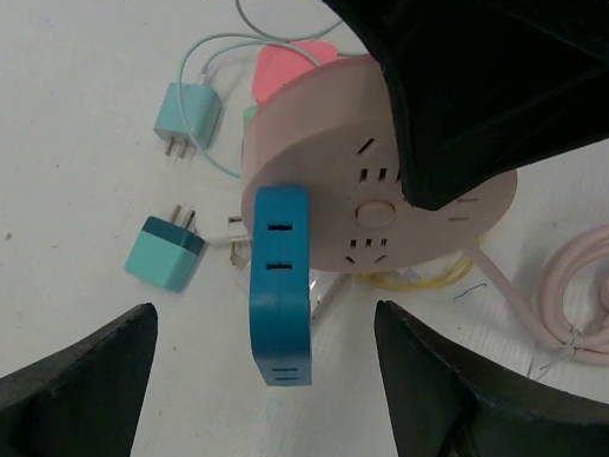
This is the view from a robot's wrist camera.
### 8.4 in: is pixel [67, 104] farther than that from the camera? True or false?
true

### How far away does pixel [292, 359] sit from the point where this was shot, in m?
0.129

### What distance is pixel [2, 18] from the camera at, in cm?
45.4

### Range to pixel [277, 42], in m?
0.371

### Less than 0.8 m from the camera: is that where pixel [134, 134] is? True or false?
true

